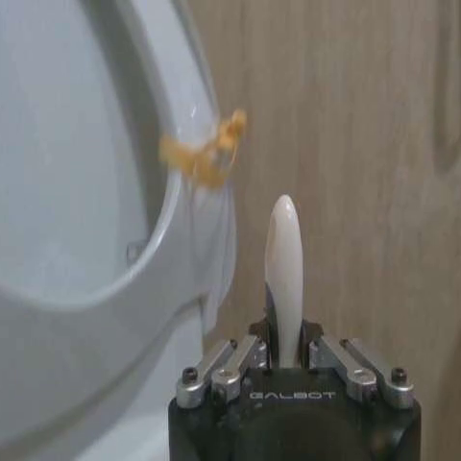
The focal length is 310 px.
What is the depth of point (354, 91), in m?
0.562
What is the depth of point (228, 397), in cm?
12.9
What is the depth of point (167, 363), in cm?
31.2
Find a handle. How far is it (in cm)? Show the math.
Location: (282, 279)
Edges: (265, 281), (303, 281)
Span in the image = 303 - 265 = 38 px
Physical span: about 2.3 cm
Distance from the camera = focal length * physical span / span in the image = 310 * 2.3 / 38 = 18.8 cm
